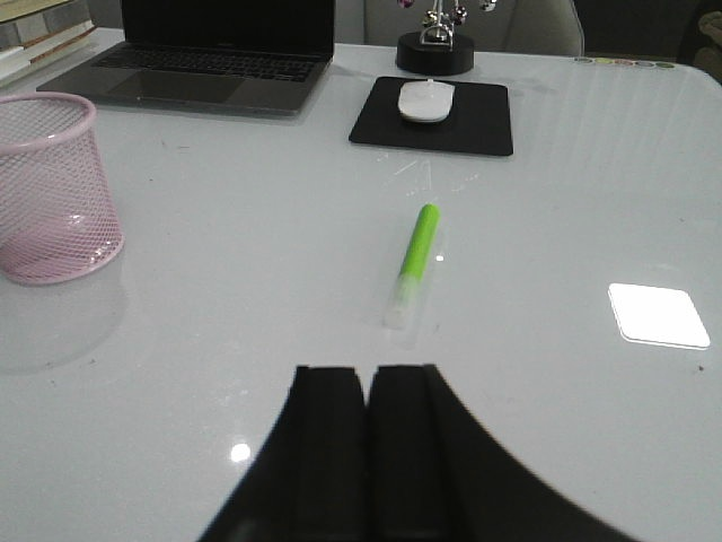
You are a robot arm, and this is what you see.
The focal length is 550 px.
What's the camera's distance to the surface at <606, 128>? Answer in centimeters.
60 cm.
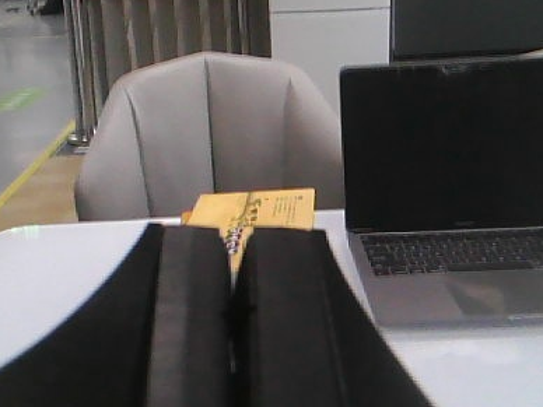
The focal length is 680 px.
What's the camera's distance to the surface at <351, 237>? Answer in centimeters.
86 cm.
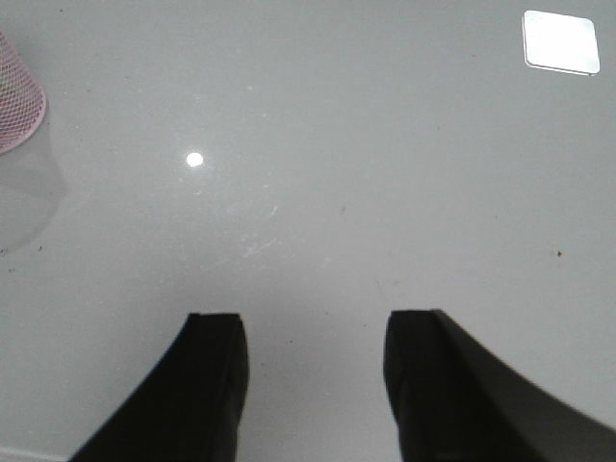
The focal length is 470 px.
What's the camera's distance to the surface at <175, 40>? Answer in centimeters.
39 cm.
